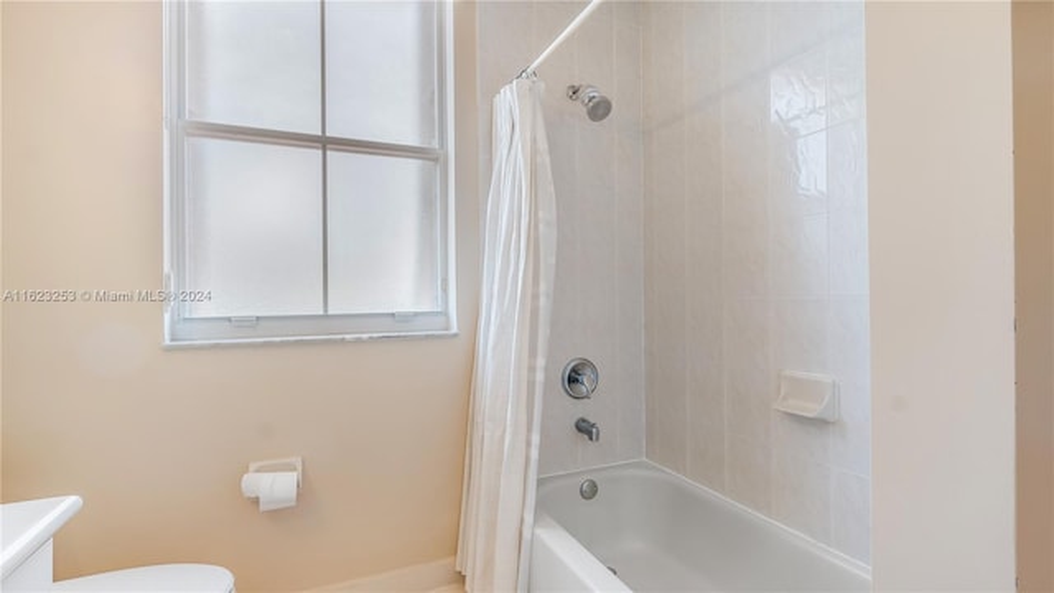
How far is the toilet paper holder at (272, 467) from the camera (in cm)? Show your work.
Edge pixels: (248, 464), (302, 481)
Actual span: about 18.0 cm
Span in pixels = sqrt((302 - 248)^2 + (481 - 464)^2) = 57 px
Focal length: about 450 px
Distance from the camera = focal length * actual span / span in pixels = 450 * 18.0 / 57 = 142.1 cm
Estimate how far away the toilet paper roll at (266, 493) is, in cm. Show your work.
Edge pixels: (241, 490), (298, 490)
Actual span: about 17.2 cm
Span in pixels = 298 - 241 = 57 px
Distance from the camera = focal length * actual span / span in pixels = 450 * 17.2 / 57 = 135.8 cm
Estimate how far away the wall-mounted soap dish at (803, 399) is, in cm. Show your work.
Edge pixels: (774, 404), (838, 403)
Actual span: about 18.7 cm
Span in pixels = sqrt((838 - 774)^2 + (404 - 403)^2) = 64 px
Distance from the camera = focal length * actual span / span in pixels = 450 * 18.7 / 64 = 131.5 cm
